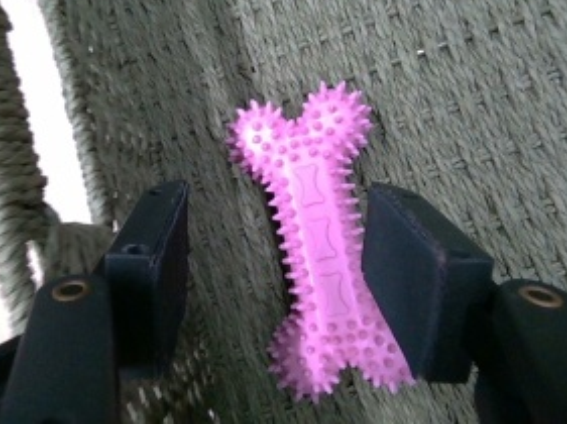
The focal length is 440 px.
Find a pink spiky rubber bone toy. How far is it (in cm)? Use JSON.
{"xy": [295, 154], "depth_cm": 16.6}
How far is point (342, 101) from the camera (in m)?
0.17
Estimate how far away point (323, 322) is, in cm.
15.9
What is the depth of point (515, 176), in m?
0.18
